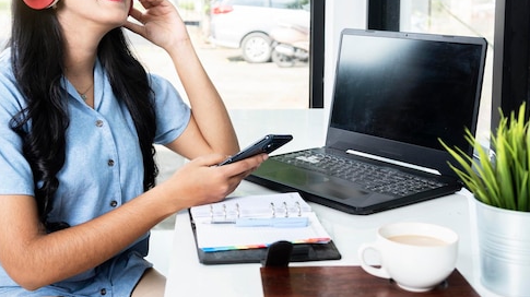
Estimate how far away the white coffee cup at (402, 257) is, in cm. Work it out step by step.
Opposite edges: (358, 257), (457, 257)
True size across the line of sight: about 11.7 cm
Size in the image = 457 - 358 = 99 px
Focal length: about 760 px
Distance from the camera = focal length * true size / size in the image = 760 * 11.7 / 99 = 89.8 cm
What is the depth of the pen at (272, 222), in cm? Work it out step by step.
Opposite edges: (235, 222), (309, 222)
True size across the line of sight: about 11.0 cm
Size in the image = 309 - 235 = 74 px
Distance from the camera = focal length * true size / size in the image = 760 * 11.0 / 74 = 113.0 cm
